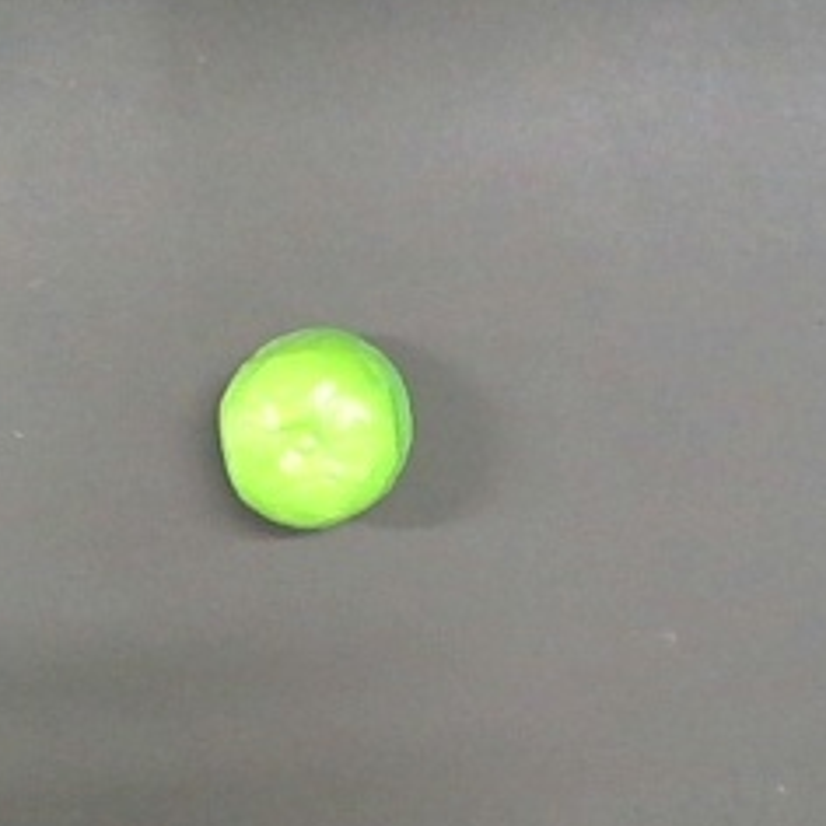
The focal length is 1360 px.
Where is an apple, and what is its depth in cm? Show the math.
Position in the image: (316, 428)
Opposite edges: (220, 453), (410, 405)
Size in the image = √((410 − 220)² + (453 − 405)²) = 196 px
True size ≈ 7.5 cm
Distance from the camera = focal length × true size ÷ size in the image = 1360 × 7.5 ÷ 196 = 52.0 cm
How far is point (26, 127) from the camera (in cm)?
55.1
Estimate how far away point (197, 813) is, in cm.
60.5
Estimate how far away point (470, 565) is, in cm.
58.2
